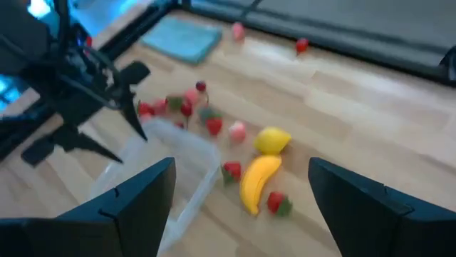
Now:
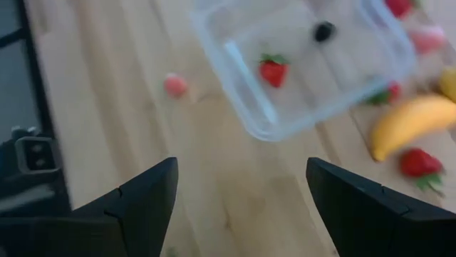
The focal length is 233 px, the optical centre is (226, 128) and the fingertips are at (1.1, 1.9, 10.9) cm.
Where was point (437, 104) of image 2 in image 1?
[259, 161]
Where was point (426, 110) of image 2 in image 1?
[254, 168]
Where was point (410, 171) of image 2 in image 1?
[273, 209]
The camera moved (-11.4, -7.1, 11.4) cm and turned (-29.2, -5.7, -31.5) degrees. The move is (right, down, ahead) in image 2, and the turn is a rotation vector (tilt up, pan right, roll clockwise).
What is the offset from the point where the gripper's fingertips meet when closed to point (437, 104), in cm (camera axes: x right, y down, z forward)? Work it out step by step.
Match in image 1: (259, 161)
Lens distortion: small
Without the rotation = (259, 161) rotated by (29.2, 5.7, 31.5) degrees = (294, 64)
Disparity in x = 294 - 437 = -143 px
Pixels from centre = 294 - 226 = 68 px
Depth = (focal length × move right - pixels from centre × move ahead) / disparity = (233 × (-11.4) - 68 × 11.4) / (-143) = (-2656.2 - 775.2) / (-143) = -3431.4 / (-143) = 24.0 cm
Right of the camera ≈ 22.0 cm
Down from the camera ≈ -2.5 cm
From the fingertips = (right, down, depth) - fingertips = (22.0, -2.5, 24.0) - (1.1, 1.9, 10.9) = (20.9, -4.4, 13.1) cm
Between the fingers? no
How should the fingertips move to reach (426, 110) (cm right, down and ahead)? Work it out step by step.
Match in image 1: (254, 168)
Lens distortion: small
Without the rotation = (254, 168) rotated by (29.2, 5.7, 31.5) degrees = (285, 68)
Disparity in x = 285 - 426 = -141 px
Pixels from centre = 285 - 226 = 59 px
Depth = (focal length × move right - pixels from centre × move ahead) / disparity = (233 × (-11.4) - 59 × 11.4) / (-141) = (-2656.2 - 672.6) / (-141) = -3328.8 / (-141) = 23.6 cm
Right of the camera ≈ 20.5 cm
Down from the camera ≈ -1.9 cm
From the fingertips = (right, down, depth) - fingertips = (20.5, -1.9, 23.6) - (1.1, 1.9, 10.9) = (19.4, -3.8, 12.7) cm
Between the fingers? no
